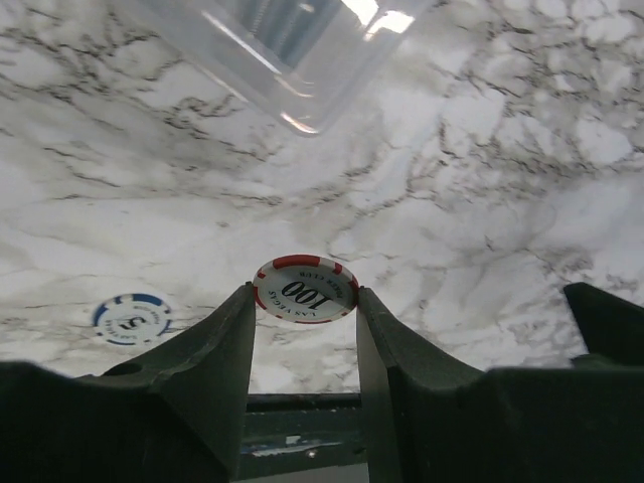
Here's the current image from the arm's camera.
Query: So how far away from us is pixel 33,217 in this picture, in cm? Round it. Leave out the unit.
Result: 17
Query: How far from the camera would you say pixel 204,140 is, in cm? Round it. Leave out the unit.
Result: 17
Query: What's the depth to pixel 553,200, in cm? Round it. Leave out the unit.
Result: 29
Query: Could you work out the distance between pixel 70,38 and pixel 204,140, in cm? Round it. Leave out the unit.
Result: 6
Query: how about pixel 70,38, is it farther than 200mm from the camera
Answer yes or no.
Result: No
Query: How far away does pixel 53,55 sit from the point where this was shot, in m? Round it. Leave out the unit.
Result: 0.13
